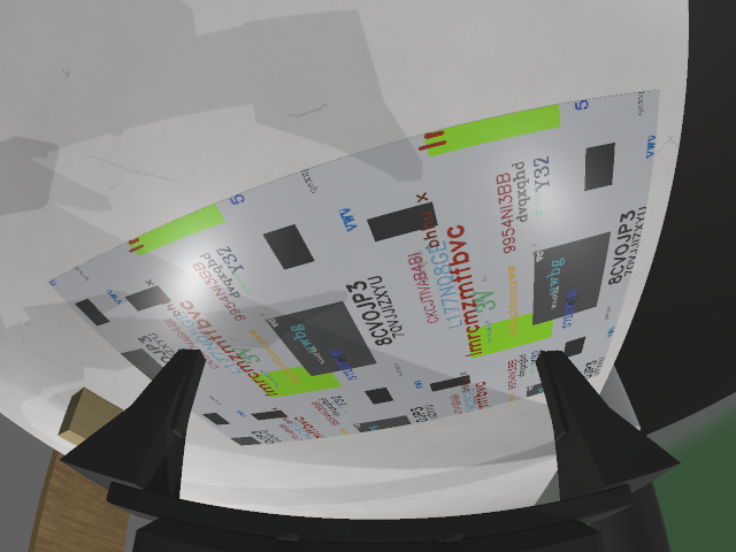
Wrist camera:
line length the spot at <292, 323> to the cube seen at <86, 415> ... 20.4 centimetres
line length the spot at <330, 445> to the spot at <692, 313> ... 256.0 centimetres
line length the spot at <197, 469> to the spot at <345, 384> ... 27.0 centimetres
